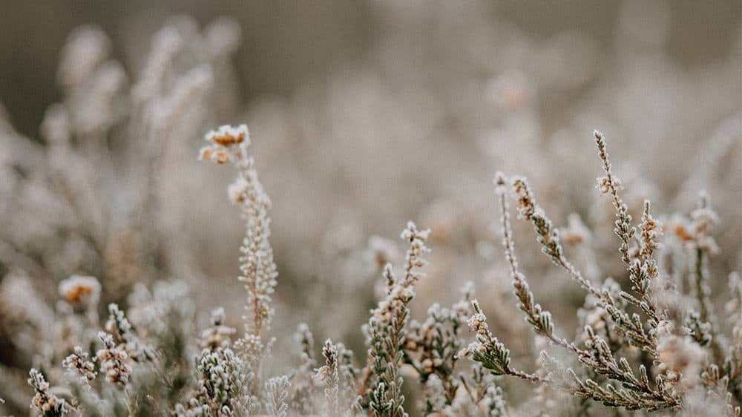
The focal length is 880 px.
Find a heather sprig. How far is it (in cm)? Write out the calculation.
Position in the image: (253, 238)
Endpoints: (233, 127), (255, 385)
Apparent size = √((255 - 233)² + (385 - 127)²) = 259 px
Real size ≈ 12.0 cm
Depth = focal length × real size / apparent size = 880 × 12.0 / 259 = 40.8 cm
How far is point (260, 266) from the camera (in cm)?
40.8
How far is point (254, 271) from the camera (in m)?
0.408
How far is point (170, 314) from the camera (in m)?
0.459
